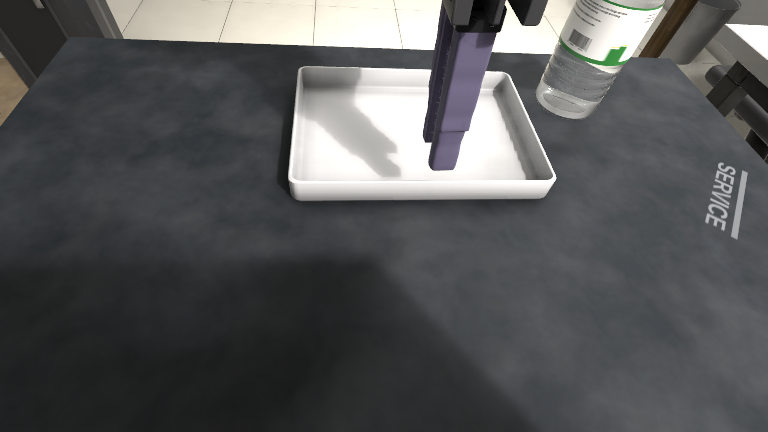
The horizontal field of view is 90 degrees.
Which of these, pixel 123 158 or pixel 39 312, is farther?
pixel 123 158

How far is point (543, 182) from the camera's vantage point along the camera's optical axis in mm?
303

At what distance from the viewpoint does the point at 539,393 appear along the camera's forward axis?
0.755 feet

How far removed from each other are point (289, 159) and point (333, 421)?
183 mm

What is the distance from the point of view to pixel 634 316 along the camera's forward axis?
0.872ft

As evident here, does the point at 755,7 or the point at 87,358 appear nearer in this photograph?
the point at 87,358

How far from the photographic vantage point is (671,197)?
0.337 meters

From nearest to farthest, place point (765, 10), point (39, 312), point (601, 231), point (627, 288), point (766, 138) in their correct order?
point (39, 312) < point (627, 288) < point (601, 231) < point (766, 138) < point (765, 10)

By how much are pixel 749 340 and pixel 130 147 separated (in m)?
0.484

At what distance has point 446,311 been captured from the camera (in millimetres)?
257

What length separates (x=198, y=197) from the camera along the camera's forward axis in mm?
296

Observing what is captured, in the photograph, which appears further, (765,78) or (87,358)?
(765,78)

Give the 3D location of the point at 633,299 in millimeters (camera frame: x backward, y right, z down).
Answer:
(-274, 177, 59)

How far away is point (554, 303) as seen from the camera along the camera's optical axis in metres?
0.267

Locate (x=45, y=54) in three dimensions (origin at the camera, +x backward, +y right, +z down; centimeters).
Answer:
(-68.5, -60.1, -28.7)

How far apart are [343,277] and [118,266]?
14.9cm

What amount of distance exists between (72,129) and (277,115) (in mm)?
170

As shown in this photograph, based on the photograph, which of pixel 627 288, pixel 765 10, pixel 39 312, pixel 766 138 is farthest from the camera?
pixel 765 10

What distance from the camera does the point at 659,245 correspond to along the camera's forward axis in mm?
305

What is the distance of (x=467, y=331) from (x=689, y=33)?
7.224 feet

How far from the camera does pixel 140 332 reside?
233mm

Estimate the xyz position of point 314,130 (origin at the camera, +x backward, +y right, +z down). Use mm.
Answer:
(-348, -63, -77)

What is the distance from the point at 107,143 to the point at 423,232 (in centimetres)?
27.2
